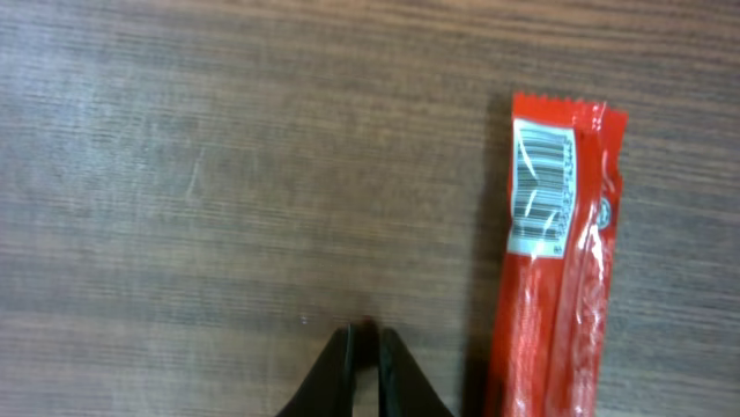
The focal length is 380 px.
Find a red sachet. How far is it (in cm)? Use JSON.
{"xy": [567, 138], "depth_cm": 9.2}
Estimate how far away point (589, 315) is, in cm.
9.4
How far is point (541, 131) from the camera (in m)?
0.092
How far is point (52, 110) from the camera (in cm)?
9.2
